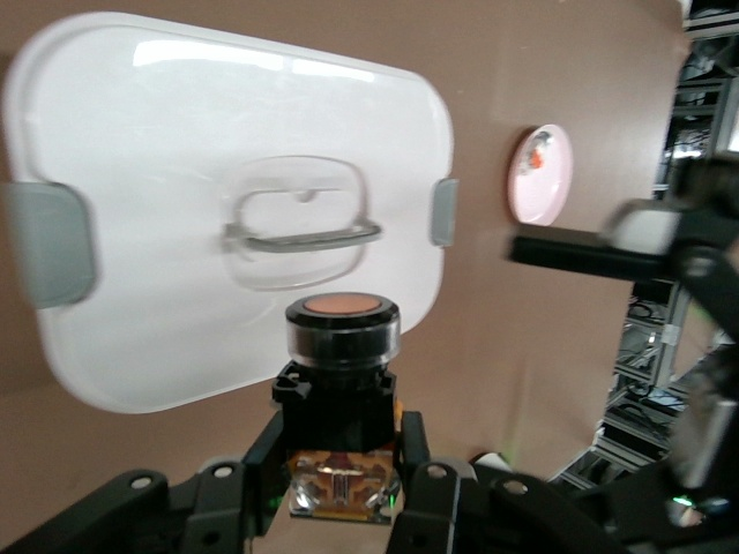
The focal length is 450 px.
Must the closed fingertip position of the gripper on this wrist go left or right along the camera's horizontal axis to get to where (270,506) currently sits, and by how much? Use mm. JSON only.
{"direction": "left", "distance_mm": 19}

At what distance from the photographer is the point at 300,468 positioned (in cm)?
13.7

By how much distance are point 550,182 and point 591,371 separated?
2.118ft

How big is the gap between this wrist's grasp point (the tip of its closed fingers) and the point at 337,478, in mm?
29

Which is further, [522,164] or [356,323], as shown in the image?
[522,164]

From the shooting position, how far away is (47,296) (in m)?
0.232

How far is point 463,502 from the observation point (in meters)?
0.111

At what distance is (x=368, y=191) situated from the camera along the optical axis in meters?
0.366

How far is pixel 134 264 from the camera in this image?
0.258 meters

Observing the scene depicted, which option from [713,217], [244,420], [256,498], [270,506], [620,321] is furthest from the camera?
[620,321]

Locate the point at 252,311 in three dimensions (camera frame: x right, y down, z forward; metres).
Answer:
(-0.087, 0.021, 0.322)

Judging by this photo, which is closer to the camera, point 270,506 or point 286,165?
point 270,506

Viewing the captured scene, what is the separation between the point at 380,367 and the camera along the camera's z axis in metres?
0.138

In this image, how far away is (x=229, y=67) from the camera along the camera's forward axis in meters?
0.268

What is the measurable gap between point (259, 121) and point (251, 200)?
0.167ft

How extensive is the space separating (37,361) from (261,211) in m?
0.245

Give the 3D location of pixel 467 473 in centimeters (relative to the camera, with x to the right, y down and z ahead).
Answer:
(2.6, 5.3, 12.3)

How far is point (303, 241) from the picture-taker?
0.324 m

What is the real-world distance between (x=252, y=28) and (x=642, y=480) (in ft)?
1.527

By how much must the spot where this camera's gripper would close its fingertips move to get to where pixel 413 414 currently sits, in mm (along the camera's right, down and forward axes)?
(24, -16, -9)

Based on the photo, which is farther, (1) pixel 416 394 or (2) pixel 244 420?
(1) pixel 416 394

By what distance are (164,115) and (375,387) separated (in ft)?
0.676

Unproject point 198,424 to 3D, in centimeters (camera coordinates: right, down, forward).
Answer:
(-19.0, 15.5, 48.4)

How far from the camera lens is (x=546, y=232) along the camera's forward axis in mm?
234

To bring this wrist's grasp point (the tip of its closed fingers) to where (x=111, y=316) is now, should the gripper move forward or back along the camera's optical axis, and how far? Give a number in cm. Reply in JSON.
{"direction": "forward", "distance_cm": 9.1}

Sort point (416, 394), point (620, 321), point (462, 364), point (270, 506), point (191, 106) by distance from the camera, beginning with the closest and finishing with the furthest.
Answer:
point (270, 506), point (191, 106), point (416, 394), point (462, 364), point (620, 321)

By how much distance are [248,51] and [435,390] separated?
2.015 feet
